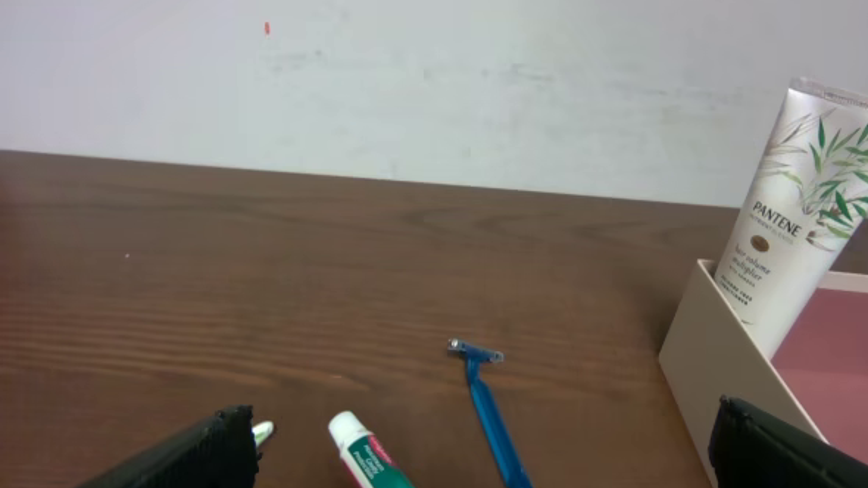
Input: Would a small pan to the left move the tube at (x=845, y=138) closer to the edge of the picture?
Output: yes
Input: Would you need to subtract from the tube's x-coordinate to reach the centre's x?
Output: yes
